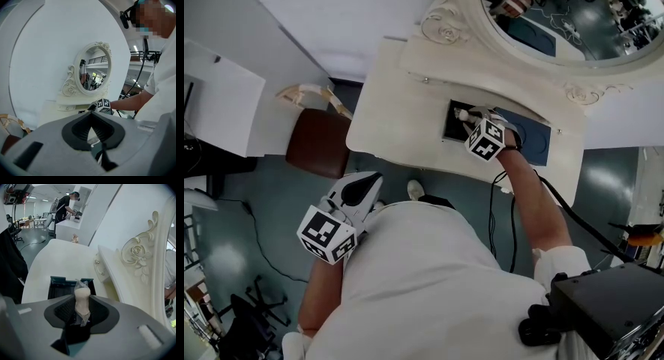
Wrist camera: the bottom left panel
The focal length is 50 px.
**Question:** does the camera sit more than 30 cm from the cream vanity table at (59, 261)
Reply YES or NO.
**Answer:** NO

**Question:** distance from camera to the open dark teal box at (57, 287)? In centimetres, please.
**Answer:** about 15.3 cm

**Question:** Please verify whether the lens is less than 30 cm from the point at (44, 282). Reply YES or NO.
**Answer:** YES

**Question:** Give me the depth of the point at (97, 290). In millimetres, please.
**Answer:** about 221 mm

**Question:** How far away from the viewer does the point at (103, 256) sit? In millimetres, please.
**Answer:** about 223 mm

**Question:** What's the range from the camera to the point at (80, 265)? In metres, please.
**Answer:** about 0.260 m

